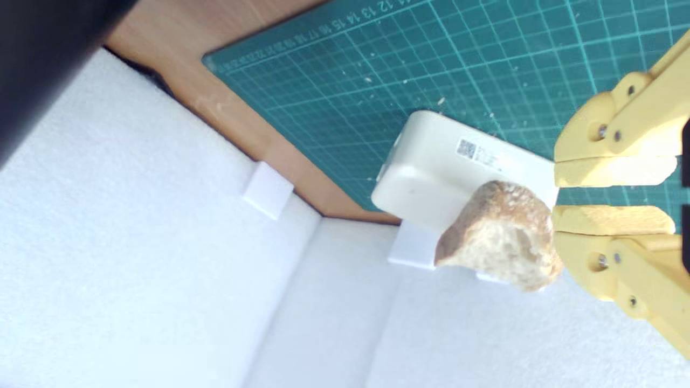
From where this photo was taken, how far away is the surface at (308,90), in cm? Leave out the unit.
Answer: 40.1
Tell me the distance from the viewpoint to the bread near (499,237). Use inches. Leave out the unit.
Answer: 12.4
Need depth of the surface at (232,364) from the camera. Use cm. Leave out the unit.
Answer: 63.3
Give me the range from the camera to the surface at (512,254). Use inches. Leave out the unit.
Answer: 13.0
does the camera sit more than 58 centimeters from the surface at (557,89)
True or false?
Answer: false
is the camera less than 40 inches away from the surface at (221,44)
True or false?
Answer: true
